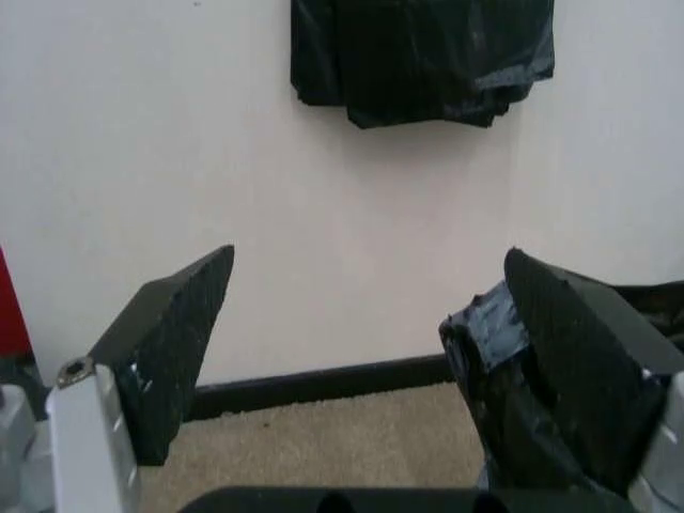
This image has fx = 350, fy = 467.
Q1. Can you tell how far the spot at pixel (546,215) is from the camera? Reply in plain English.
A1. 24.3 inches or so.

Q2. Can you tell how far the spot at pixel (130,283) is from the camera? Reply in plain English.
A2. 20.0 inches or so.

Q3. Can you tell how far the spot at pixel (53,232) is from the camera? Reply in plain English.
A3. 18.2 inches or so.

Q4. Can you tell how far the spot at pixel (218,421) is from the camera? Reply in plain English.
A4. 23.8 inches or so.

Q5. Can you tell how far the spot at pixel (299,86) is from the camera? Reply in plain English.
A5. 18.0 inches or so.

Q6. Can you tell how far the spot at pixel (276,305) is from the camera? Reply in plain English.
A6. 22.5 inches or so.

Q7. What's the camera depth reading for the spot at pixel (306,196)? Reply in plain English.
A7. Approximately 20.6 inches.

Q8. How much is the distance from the spot at pixel (306,196) to the spot at pixel (276,305)? Reply in plain English.
A8. Just about 5.8 inches.

